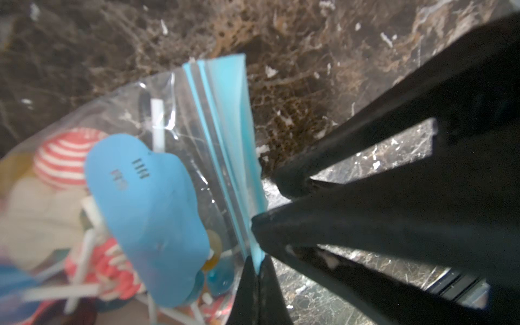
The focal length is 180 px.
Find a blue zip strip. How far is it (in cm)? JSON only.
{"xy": [187, 64], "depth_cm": 7.2}
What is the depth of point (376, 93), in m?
0.10
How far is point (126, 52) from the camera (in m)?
0.07
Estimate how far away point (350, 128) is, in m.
0.06
